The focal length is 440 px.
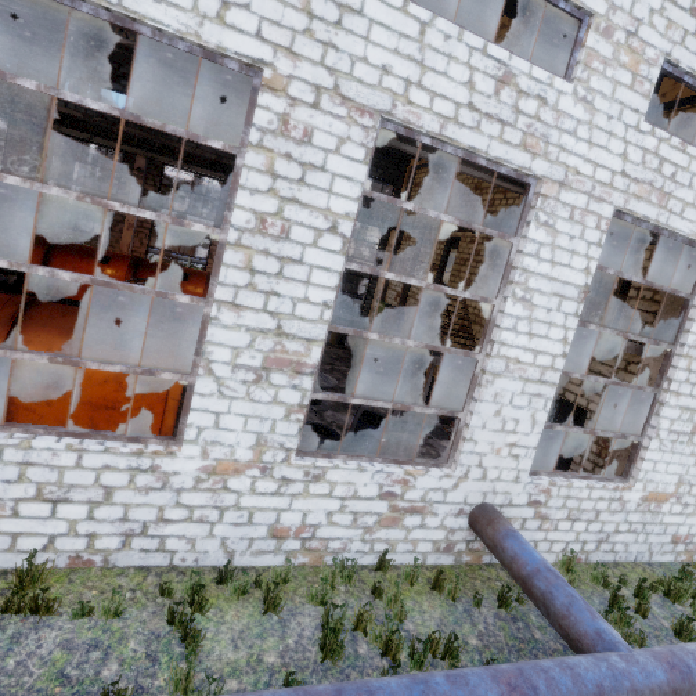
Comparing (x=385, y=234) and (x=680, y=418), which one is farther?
(x=385, y=234)

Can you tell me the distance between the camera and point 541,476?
8658 mm

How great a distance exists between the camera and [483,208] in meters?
17.5

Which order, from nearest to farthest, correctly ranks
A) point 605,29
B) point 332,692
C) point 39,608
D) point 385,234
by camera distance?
1. point 332,692
2. point 39,608
3. point 605,29
4. point 385,234

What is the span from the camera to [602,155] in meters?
6.96

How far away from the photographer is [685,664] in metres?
5.47

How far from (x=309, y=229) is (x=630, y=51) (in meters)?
5.98

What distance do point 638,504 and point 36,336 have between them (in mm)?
12410

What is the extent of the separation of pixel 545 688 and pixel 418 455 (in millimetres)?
7033

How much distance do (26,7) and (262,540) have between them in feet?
25.6

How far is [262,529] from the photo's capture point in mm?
7046

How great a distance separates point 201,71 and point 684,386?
10.6 m

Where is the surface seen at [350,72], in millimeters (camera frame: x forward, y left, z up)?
(5548, -41, 3618)

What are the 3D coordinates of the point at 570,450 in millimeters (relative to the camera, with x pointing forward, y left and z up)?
(13130, -6634, -2999)

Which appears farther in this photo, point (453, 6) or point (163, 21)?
point (453, 6)

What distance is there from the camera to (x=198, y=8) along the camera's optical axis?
4916mm

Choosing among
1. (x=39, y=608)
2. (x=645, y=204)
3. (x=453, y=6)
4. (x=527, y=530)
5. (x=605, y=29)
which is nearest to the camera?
(x=39, y=608)

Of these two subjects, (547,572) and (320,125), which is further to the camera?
(547,572)

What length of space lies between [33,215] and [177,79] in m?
9.03

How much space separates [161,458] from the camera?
629 centimetres

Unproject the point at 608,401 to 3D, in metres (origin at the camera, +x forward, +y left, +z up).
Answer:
(11.06, -6.60, -1.34)

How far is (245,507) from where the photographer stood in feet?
22.5

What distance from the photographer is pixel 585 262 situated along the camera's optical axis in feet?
24.4
